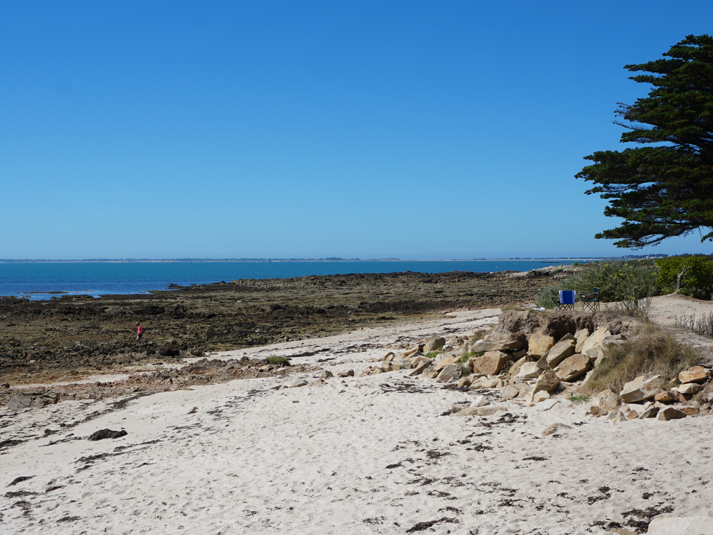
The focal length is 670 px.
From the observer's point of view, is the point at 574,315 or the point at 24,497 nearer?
the point at 24,497

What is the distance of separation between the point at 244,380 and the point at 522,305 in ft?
61.4

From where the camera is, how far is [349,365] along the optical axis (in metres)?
18.0

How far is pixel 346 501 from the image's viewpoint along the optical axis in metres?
7.80

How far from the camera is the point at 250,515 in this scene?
7.57 meters

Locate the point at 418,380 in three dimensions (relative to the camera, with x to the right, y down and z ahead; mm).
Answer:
(1354, 2486, 14630)

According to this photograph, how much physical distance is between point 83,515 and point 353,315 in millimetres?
29264

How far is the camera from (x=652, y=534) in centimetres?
610

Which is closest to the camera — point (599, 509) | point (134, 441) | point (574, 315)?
point (599, 509)

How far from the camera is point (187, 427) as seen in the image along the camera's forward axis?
12.2m

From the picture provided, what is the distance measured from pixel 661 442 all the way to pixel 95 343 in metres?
23.4

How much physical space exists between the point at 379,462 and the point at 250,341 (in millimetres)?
18920

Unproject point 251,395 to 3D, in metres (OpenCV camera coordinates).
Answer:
(-2.35, 2.86, 14.84)

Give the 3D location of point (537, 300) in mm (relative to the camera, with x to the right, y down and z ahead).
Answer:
(6110, 1112, 22735)

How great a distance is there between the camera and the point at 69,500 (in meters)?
8.57

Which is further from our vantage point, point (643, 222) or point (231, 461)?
point (643, 222)

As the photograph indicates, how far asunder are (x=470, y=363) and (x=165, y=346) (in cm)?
1407

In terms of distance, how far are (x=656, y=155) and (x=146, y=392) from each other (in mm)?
21181

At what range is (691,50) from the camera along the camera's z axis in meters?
27.1

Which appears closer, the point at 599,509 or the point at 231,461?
the point at 599,509

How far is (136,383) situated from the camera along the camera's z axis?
17.9 m

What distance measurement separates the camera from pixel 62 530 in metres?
7.55

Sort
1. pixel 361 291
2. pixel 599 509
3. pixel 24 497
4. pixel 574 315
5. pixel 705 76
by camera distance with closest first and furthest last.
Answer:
pixel 599 509, pixel 24 497, pixel 574 315, pixel 705 76, pixel 361 291
